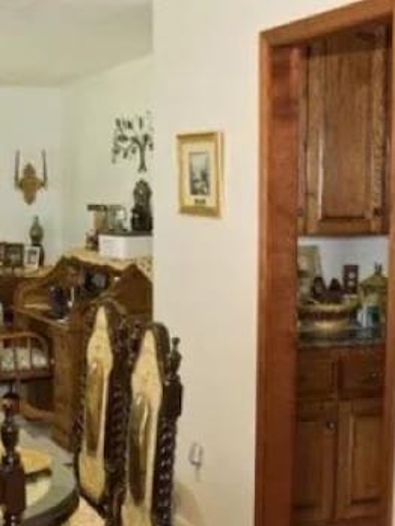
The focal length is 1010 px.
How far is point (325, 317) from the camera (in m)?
4.395
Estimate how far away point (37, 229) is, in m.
8.602
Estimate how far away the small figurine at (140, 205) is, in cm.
655.5
